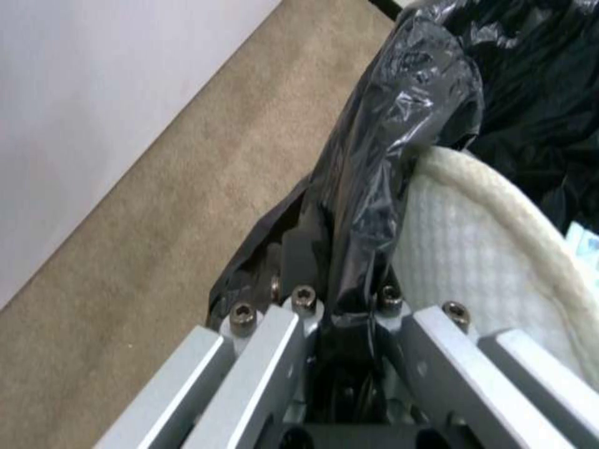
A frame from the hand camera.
| distance the spot at pixel [194, 123] to the spot at pixel [17, 54] (millimeters) | 374 |
| depth to the spot at pixel [17, 54] (millimeters) | 290 |
| the spot at pixel [16, 375] to the spot at pixel [183, 209] dist (millimeters) | 287 |
| the spot at pixel [183, 209] distance from lens (millimeters) | 574 |
